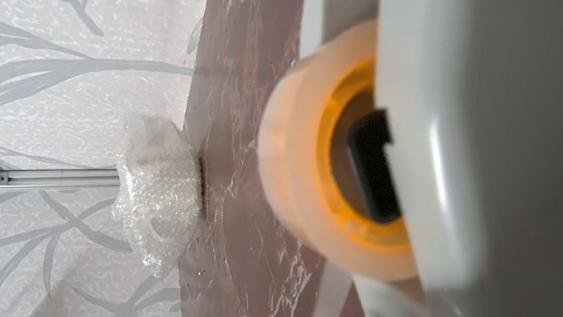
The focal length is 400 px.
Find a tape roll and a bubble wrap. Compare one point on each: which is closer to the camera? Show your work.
Tape roll: pixel (323, 91), depth ≈ 7.0 cm
Bubble wrap: pixel (158, 203), depth ≈ 51.0 cm
Compare the depths: 7.0 < 51.0
Closer: tape roll
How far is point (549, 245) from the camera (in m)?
0.067
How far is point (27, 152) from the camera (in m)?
0.809
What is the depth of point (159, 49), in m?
0.587
